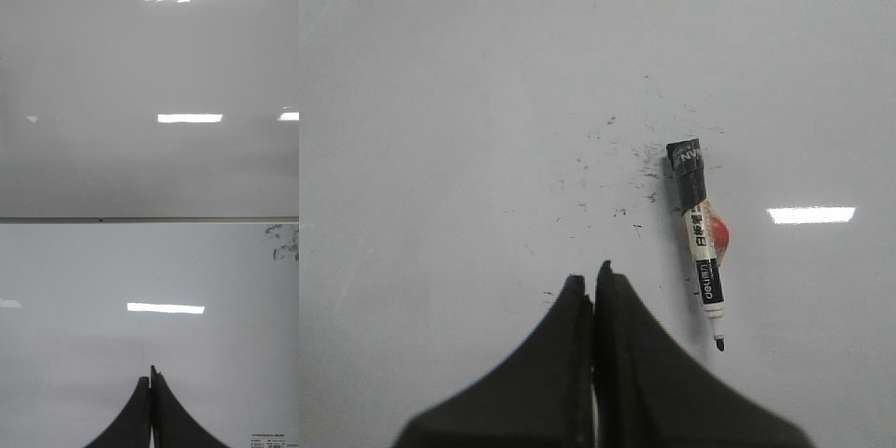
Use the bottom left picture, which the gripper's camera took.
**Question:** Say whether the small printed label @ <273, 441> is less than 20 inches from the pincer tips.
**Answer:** yes

